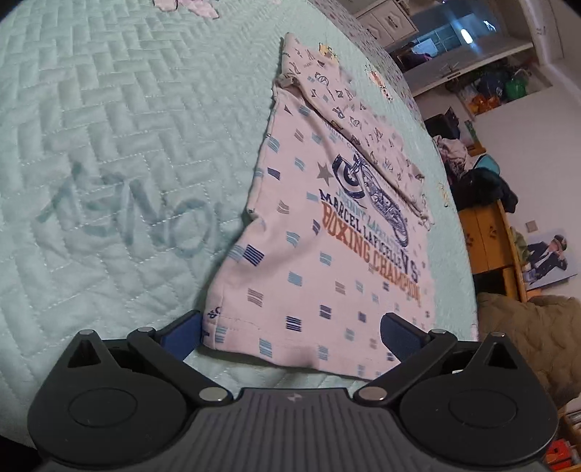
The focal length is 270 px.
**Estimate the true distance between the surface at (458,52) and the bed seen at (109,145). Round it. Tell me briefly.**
Approximately 337 centimeters.

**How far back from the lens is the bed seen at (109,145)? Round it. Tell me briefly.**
Approximately 12 centimeters.

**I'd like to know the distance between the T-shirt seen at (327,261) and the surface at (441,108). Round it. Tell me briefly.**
Straight line: 295 centimeters.

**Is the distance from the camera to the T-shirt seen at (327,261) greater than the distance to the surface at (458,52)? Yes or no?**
No

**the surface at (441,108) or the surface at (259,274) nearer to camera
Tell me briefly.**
Looks like the surface at (259,274).

